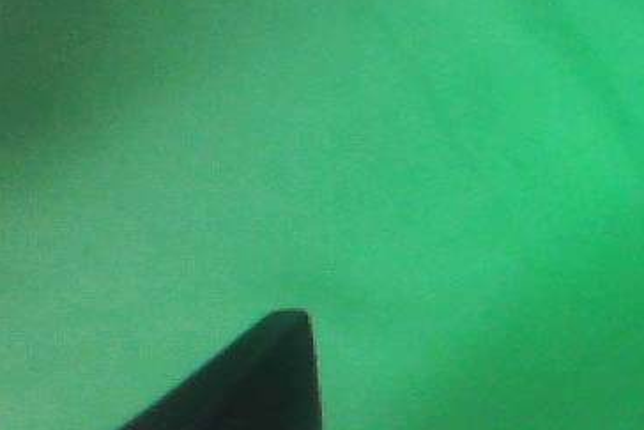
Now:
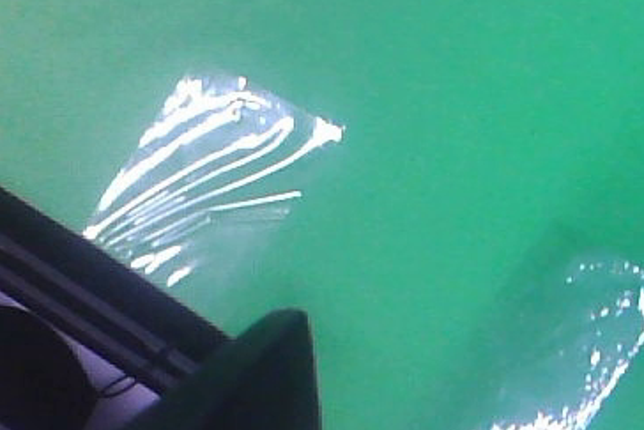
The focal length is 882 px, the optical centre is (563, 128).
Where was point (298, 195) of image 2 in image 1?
out of view
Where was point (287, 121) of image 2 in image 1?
out of view
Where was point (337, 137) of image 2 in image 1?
out of view
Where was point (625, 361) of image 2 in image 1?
out of view
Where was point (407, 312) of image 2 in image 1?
out of view
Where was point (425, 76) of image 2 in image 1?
out of view
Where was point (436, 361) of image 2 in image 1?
out of view
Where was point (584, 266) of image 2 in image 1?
out of view
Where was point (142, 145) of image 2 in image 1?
out of view
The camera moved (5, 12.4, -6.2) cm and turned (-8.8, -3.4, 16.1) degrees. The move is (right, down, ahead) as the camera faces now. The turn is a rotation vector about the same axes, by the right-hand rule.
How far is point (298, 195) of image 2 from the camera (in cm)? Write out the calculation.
Same point in image 1: out of view, so can't triangulate
Depth ≈ 32.9 cm
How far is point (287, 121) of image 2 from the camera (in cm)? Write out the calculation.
Same point in image 1: out of view, so can't triangulate
Depth ≈ 32.8 cm
